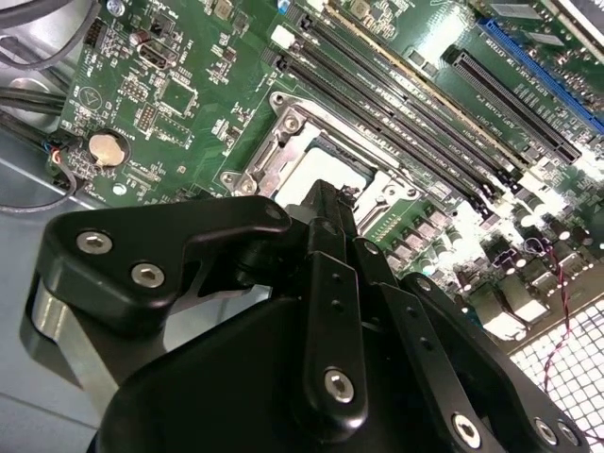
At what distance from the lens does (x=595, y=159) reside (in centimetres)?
20.6

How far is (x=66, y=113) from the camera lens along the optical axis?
20.7 centimetres

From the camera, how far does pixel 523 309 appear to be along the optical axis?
0.231 metres

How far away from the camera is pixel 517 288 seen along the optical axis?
240 millimetres

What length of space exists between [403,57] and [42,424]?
0.220 metres

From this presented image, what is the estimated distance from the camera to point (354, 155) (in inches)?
8.02

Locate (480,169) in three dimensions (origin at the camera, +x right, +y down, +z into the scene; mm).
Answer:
(102, -31, 210)

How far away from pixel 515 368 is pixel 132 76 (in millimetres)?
208

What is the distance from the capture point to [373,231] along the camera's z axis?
0.238 m

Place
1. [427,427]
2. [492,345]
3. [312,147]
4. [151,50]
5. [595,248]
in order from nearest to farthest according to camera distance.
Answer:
[427,427] → [492,345] → [151,50] → [312,147] → [595,248]

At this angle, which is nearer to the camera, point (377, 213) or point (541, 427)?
point (541, 427)

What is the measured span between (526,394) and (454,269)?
0.176m

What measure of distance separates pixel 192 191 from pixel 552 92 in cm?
20.4

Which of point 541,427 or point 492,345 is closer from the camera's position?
point 541,427

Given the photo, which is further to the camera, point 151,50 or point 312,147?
point 312,147

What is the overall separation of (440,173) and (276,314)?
0.160 meters

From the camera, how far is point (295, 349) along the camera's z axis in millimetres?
72

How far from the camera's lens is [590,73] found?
0.130 meters

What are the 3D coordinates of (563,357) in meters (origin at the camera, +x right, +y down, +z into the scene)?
(0.153, 0.077, 0.214)

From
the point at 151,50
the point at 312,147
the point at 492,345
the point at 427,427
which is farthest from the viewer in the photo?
the point at 312,147

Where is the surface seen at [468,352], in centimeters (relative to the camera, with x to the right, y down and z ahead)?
(4.4, 3.3, 9.6)

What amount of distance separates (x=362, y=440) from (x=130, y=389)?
0.126 ft

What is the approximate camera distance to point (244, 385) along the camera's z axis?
0.208 ft
